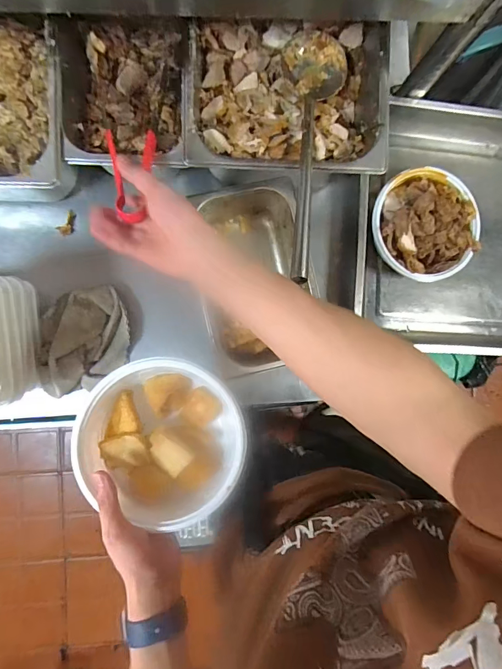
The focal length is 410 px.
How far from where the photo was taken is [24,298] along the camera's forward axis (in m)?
0.569

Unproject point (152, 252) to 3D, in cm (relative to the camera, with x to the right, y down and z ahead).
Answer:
(-10.4, -8.6, 42.9)

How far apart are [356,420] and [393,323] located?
1.195 feet

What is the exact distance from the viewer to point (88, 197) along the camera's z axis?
657 mm

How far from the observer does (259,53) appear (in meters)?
0.581

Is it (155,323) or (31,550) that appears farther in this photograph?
(31,550)

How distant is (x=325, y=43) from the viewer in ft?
1.862

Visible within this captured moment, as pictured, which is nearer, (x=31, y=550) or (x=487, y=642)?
(x=487, y=642)

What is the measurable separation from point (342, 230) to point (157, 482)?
47.4 cm

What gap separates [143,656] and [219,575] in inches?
4.87

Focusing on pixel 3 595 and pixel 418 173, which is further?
pixel 3 595

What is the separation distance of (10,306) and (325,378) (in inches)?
16.36

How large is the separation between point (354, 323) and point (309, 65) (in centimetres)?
44.7

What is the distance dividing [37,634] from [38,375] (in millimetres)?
1350

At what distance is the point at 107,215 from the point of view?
0.458 meters

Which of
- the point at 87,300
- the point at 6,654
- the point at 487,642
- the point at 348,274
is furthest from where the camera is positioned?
the point at 6,654

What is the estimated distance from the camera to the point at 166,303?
0.647 metres

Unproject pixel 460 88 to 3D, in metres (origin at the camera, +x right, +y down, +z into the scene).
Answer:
(0.562, -0.659, 1.088)

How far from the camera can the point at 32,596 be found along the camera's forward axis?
1.412 m

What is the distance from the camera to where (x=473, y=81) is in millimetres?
1053

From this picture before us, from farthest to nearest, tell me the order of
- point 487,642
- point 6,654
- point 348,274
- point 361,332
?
point 6,654
point 348,274
point 361,332
point 487,642

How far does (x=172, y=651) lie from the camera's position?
0.373 meters

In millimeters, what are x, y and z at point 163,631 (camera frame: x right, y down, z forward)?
(-81, 272, 372)
